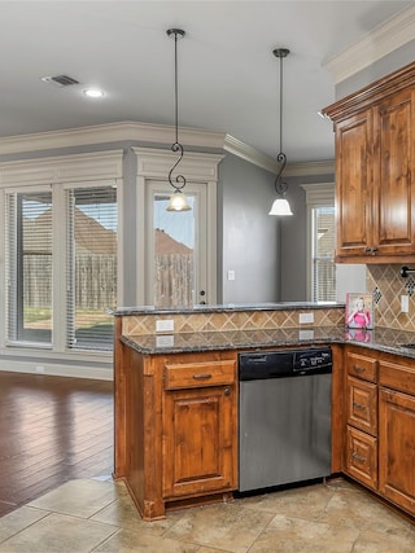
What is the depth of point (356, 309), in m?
3.613
